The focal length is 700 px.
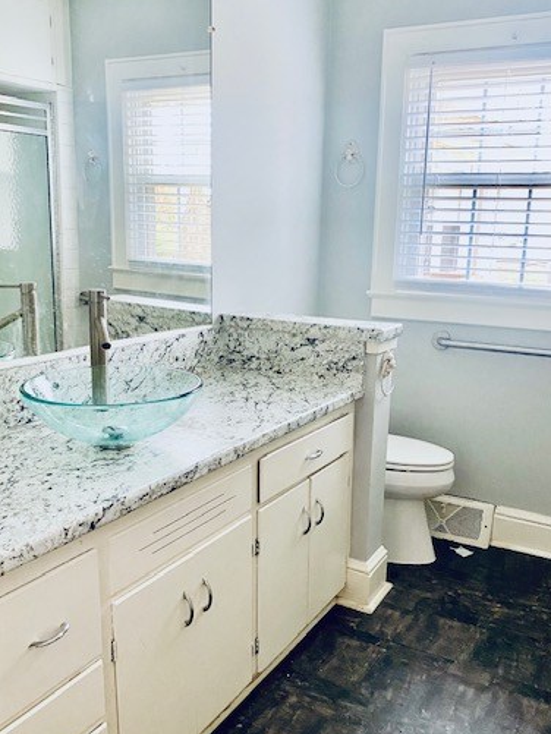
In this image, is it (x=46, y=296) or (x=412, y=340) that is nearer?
(x=46, y=296)

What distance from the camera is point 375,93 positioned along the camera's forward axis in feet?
9.81

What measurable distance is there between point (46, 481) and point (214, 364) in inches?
44.8

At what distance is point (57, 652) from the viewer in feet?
4.13

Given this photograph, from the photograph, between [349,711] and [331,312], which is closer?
[349,711]

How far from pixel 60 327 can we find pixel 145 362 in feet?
1.21

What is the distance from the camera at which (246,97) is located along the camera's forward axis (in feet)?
8.36

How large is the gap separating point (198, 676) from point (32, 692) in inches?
21.4

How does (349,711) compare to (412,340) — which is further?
(412,340)

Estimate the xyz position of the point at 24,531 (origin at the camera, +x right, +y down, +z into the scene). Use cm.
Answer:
(-43, 28, 119)

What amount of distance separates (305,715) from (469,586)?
976 mm

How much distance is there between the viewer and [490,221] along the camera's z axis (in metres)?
2.83

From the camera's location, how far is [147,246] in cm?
222

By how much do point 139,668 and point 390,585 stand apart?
4.47 ft

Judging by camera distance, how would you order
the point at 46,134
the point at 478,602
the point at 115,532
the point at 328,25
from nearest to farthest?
the point at 115,532 < the point at 46,134 < the point at 478,602 < the point at 328,25

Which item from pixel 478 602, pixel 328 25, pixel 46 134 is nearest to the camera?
pixel 46 134

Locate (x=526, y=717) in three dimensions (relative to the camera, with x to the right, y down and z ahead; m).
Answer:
(0.71, 0.99, 1.93)

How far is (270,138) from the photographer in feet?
8.93

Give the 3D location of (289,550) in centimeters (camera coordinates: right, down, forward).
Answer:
(4, 53, 202)

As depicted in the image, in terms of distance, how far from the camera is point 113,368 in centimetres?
205

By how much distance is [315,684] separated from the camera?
6.71ft

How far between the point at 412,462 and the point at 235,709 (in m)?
1.17

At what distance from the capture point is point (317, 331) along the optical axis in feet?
7.60
